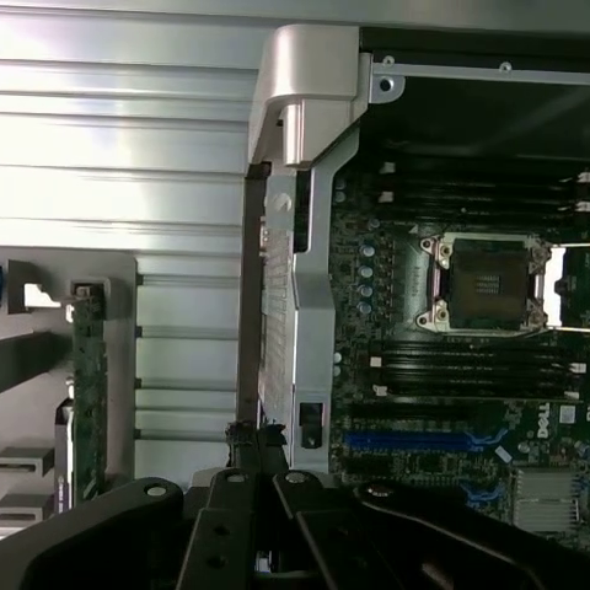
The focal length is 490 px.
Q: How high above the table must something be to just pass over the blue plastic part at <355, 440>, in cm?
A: 2.6 centimeters
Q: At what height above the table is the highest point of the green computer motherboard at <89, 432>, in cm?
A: 7.8 centimeters
